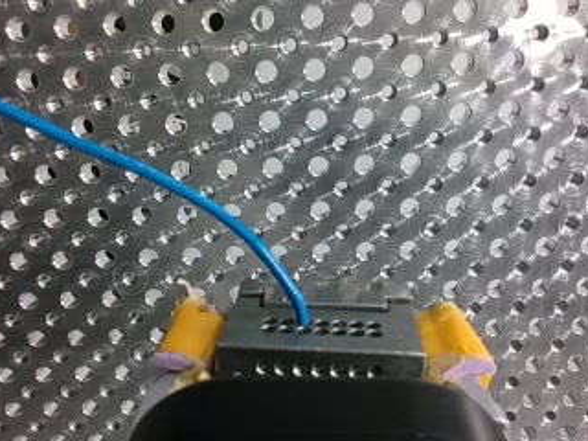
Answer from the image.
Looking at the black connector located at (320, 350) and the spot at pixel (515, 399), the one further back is the spot at pixel (515, 399).
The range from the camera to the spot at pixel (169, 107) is 229 millimeters.
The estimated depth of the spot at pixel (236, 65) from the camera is 225 millimeters.
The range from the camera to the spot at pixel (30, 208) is 246 millimeters.
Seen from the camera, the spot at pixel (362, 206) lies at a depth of 238 millimeters.
